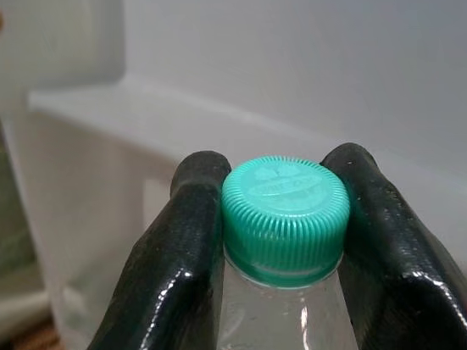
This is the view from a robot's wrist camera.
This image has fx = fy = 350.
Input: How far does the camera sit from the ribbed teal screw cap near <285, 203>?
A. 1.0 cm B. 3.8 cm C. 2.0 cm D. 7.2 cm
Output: D. 7.2 cm
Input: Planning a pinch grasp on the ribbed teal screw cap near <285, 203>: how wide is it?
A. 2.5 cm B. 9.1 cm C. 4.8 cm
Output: A. 2.5 cm
